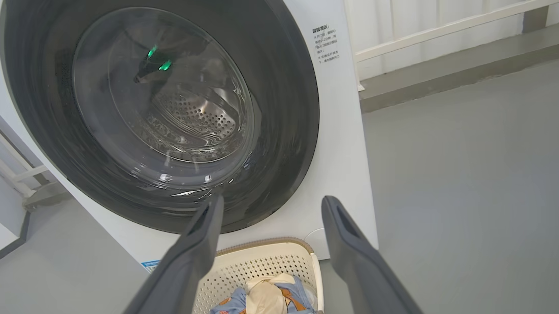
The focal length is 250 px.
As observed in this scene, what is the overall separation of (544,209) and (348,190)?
1.410 ft

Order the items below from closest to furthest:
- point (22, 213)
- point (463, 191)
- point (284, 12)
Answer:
point (284, 12) < point (463, 191) < point (22, 213)

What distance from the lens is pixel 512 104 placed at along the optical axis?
0.854 m

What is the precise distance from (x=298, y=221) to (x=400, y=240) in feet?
0.809

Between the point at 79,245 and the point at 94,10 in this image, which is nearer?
the point at 94,10

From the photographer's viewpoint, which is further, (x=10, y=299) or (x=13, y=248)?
(x=13, y=248)

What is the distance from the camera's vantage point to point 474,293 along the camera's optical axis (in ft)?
1.433

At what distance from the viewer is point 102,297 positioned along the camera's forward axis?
2.264 feet

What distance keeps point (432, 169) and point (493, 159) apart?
147 mm

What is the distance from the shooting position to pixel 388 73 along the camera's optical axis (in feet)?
4.131

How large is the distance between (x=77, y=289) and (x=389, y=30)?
1543 mm

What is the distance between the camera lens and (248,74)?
1.061 feet

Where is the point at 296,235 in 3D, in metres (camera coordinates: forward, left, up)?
(0.517, -0.035, -0.162)

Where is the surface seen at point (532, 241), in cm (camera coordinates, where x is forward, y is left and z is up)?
(47.7, -47.9, -16.0)

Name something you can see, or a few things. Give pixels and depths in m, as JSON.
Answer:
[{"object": "door", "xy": [290, 106], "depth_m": 0.327}, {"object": "basket", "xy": [265, 245], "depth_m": 0.517}]

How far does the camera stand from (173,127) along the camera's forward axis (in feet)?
1.460

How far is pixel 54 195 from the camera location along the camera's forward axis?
1.319 metres

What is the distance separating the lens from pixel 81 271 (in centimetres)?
81.5
